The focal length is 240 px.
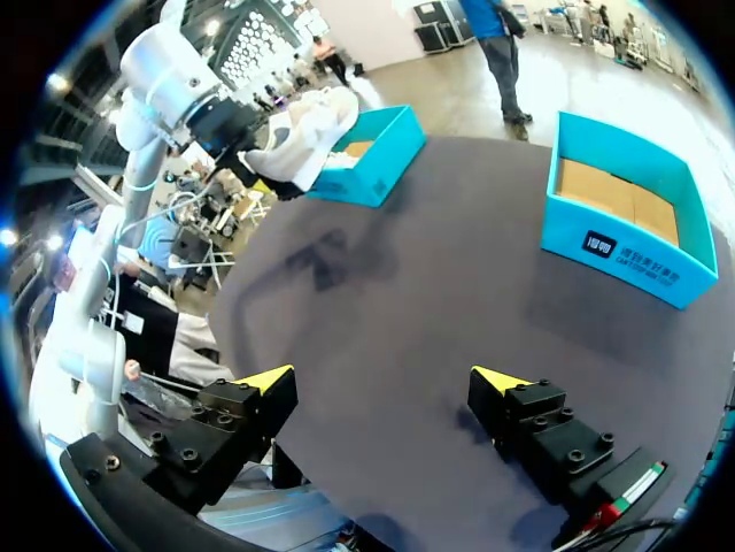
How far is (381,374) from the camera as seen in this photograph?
0.425 meters

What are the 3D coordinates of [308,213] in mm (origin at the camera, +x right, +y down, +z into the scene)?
(-254, -234, 765)

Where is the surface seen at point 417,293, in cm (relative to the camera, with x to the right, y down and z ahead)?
(6.5, 2.2, 46.4)

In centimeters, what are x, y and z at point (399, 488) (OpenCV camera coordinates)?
(2.7, 36.0, 31.0)

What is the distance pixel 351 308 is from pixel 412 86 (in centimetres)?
376.8

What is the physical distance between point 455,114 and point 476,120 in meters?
0.288

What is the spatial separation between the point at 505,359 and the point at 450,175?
453 mm

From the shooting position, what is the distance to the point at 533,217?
1.358ft

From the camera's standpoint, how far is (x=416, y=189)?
589 mm

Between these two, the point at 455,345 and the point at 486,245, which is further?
the point at 486,245

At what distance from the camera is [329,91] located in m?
0.375

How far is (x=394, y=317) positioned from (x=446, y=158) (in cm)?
45.9

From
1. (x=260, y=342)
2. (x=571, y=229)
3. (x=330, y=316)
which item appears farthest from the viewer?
(x=260, y=342)

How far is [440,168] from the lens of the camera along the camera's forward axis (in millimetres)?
583

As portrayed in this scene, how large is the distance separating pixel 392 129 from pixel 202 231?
279.4cm

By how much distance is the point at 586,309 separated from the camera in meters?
0.302

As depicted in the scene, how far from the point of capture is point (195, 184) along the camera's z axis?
247.2 centimetres

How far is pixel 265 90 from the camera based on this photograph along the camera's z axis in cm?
485.9

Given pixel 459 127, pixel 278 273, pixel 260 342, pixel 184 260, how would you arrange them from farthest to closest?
pixel 184 260 > pixel 459 127 > pixel 278 273 > pixel 260 342

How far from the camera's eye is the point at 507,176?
481 mm

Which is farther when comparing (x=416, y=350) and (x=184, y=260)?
(x=184, y=260)

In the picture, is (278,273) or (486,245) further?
(278,273)

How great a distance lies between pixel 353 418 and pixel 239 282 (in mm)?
687
